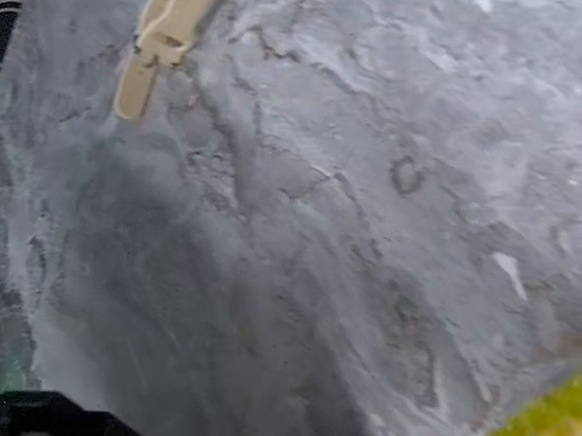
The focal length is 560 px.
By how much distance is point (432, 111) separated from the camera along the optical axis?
18.1 cm

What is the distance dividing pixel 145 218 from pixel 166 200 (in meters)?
0.019

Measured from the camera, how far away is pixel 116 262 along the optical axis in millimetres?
324

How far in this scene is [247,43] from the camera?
27.5 centimetres

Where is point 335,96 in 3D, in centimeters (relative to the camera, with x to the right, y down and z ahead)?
(1.9, -4.1, 22.0)

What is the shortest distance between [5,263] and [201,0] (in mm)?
256

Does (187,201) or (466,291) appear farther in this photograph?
(187,201)

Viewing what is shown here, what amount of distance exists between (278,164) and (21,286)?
257 mm

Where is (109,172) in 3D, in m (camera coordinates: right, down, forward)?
(-0.095, -0.020, 0.355)

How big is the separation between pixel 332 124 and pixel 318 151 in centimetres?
1.1

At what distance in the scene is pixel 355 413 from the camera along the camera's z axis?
0.174 m

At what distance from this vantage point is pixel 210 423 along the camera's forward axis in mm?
230

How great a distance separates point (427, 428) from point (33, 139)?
0.391 meters

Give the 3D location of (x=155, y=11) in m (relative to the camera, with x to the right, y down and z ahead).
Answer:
(-0.060, -0.090, 0.314)

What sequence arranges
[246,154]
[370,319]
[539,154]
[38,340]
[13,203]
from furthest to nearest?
[13,203] > [38,340] > [246,154] > [370,319] > [539,154]

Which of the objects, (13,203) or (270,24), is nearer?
(270,24)

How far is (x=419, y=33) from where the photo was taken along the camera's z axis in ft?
0.639

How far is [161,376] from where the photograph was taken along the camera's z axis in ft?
0.869

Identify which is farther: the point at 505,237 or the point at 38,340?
the point at 38,340

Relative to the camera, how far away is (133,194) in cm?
32.7

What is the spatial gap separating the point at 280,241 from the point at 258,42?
0.298ft

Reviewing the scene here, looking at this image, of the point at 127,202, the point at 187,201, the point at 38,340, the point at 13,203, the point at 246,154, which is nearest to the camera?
the point at 246,154

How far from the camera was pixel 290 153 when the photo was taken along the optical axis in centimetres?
23.3
